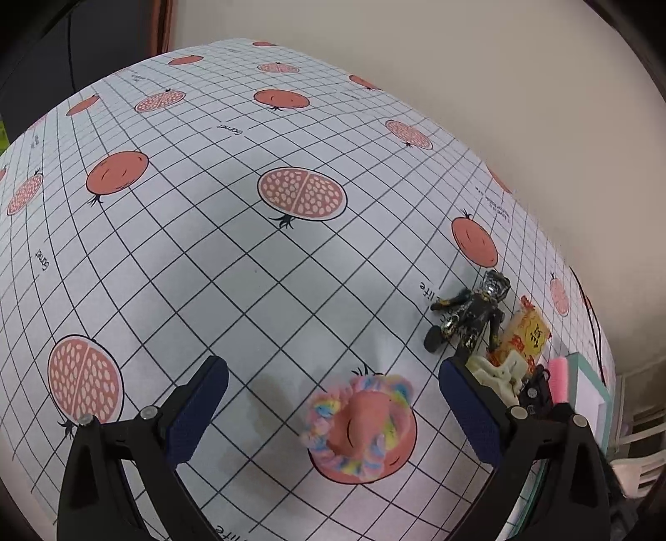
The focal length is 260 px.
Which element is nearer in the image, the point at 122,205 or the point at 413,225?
the point at 122,205

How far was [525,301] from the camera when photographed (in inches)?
7.99

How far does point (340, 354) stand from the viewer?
149mm

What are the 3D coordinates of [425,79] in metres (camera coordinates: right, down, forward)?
(0.174, -0.383, 0.333)

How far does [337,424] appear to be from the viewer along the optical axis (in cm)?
13.1

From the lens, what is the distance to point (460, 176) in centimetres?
28.8

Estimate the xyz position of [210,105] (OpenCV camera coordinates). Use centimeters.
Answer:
(-14.1, -21.2, 22.0)

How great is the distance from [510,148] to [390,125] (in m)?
0.238

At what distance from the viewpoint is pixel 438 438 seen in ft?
0.462

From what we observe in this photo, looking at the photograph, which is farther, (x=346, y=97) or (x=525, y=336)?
(x=346, y=97)

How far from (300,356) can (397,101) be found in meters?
0.433

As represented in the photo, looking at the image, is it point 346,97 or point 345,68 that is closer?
point 346,97

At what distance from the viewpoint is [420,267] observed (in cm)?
19.5

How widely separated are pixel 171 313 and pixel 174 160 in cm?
14.1

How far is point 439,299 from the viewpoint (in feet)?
0.617

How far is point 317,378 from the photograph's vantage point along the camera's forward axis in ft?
0.457

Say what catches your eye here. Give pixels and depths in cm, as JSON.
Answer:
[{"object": "scrunchie", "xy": [359, 428], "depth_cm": 13.2}]

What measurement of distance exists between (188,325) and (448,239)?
0.223 m
